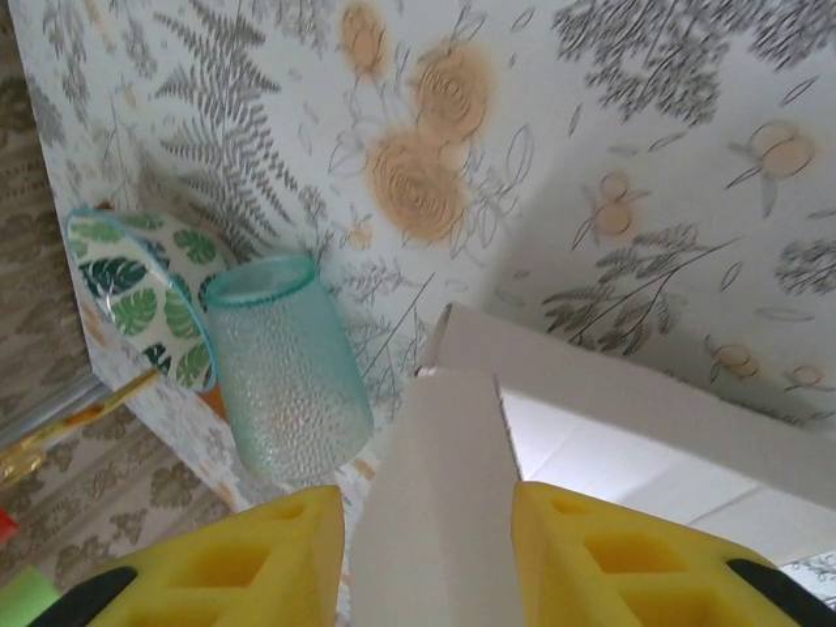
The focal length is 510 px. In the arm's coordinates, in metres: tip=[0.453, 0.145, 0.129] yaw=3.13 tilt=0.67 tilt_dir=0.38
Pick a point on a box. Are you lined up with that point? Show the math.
Box: at (627, 418)
Spot straight below the gripper: (630, 243)
Offset right in the picture ≈ 0.020 m
Offset up in the picture ≈ -0.031 m
Picture right, in the arm's axes = (cos(yaw), sin(yaw)) = (cos(3.13), sin(3.13)) = (-1.000, 0.012)
Picture up, in the arm's axes = (-sin(yaw), cos(yaw)) = (-0.012, -1.000)
Move = offset right * picture right + offset up * picture up = 0.020 * (-1.000, 0.012) + (-0.031) * (-0.012, -1.000) = (-0.020, 0.031) m
Target = tip + move = (0.453, 0.145) + (-0.020, 0.031) = (0.433, 0.176) m
Distance to move = sqrt((-0.020)^2 + 0.031^2) = 0.037 m
Lined up (within 0.02 m)? 0.037 >= 0.02, so no
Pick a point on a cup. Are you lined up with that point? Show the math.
Cup: at (288, 379)
Spot straight below the gripper: (630, 243)
Offset right in the picture ≈ -0.121 m
Offset up in the picture ≈ -0.087 m
Picture right, in the arm's axes = (cos(yaw), sin(yaw)) = (cos(3.13), sin(3.13)) = (-1.000, 0.012)
Picture up, in the arm's axes = (-sin(yaw), cos(yaw)) = (-0.012, -1.000)
Move = offset right * picture right + offset up * picture up = -0.121 * (-1.000, 0.012) + (-0.087) * (-0.012, -1.000) = (0.122, 0.086) m
Target = tip + move = (0.453, 0.145) + (0.122, 0.086) = (0.575, 0.231) m
Distance to move = sqrt(0.122^2 + 0.086^2) = 0.149 m
Lined up (within 0.02 m)? 0.149 >= 0.02, so no
